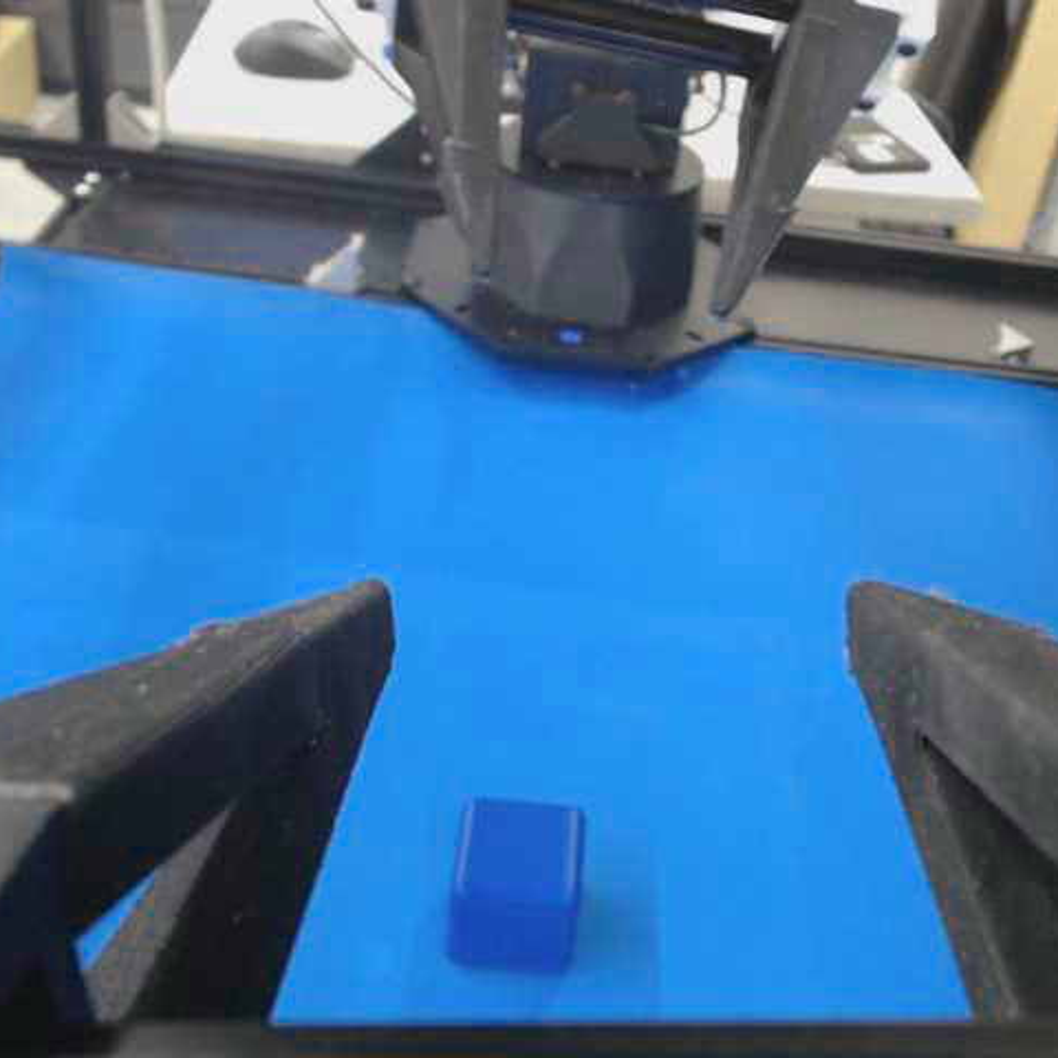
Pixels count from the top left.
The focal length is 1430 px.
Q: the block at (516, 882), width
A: 3.8 cm
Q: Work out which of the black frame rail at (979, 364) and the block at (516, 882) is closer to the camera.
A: The block
